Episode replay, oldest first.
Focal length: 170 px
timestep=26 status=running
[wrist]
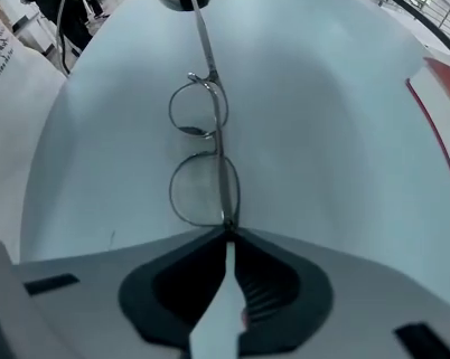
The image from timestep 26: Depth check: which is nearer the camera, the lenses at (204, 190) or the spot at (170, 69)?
the lenses at (204, 190)

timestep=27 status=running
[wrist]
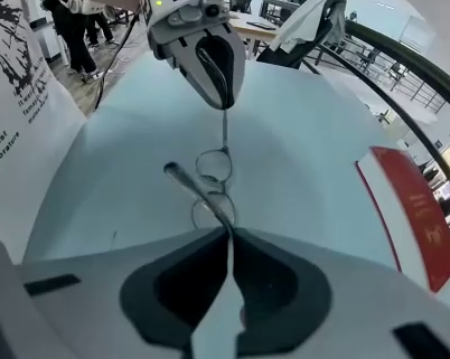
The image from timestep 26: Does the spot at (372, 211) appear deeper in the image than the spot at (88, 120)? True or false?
false

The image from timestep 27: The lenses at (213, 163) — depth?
Its depth is about 255 mm.

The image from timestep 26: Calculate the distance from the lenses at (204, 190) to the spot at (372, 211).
They're about 145 mm apart.

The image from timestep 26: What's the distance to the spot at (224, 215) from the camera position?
I'd estimate 137 mm.

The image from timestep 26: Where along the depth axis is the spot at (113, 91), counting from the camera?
Roughly 171 mm from the viewpoint.

